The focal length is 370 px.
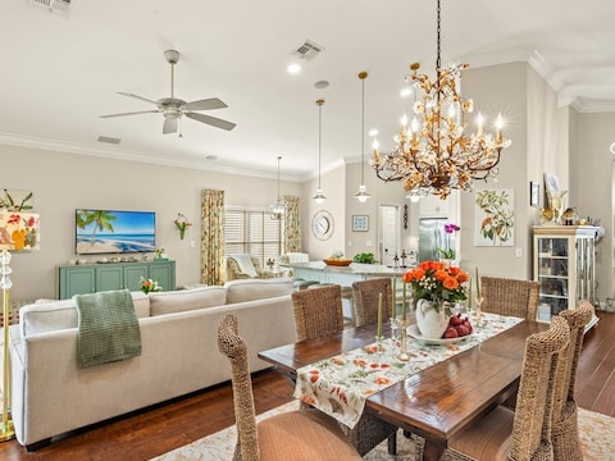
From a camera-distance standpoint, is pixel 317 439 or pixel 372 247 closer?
pixel 317 439

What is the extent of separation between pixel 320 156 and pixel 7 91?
5436 mm

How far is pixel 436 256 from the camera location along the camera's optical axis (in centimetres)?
855

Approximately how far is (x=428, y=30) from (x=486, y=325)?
2.99 m

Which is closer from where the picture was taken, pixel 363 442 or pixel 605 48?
pixel 363 442

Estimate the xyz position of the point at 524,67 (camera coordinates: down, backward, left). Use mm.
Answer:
(-1953, -4363, -2600)

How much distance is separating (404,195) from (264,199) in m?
3.42

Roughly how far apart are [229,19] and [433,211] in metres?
6.39

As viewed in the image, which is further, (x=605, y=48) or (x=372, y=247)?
(x=372, y=247)

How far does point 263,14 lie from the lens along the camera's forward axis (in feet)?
11.0

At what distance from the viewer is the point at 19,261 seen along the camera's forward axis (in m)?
5.84

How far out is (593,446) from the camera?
2451 millimetres

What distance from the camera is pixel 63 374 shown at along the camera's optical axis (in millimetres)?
2558

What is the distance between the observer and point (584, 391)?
10.8 feet

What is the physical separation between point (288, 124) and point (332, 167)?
2.86 m

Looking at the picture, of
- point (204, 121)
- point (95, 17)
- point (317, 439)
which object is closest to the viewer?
point (317, 439)

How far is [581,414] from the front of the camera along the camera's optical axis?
9.43 feet

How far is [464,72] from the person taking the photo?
186 inches

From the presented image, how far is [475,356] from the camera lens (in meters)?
1.97

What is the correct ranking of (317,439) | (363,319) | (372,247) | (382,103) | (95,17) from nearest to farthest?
(317,439), (363,319), (95,17), (382,103), (372,247)

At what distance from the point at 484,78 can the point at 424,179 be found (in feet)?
9.36

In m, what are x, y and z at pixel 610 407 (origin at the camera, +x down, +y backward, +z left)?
(1.46, -2.97, -2.50)

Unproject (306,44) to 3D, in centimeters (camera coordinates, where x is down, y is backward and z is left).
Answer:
(-196, -390, 0)
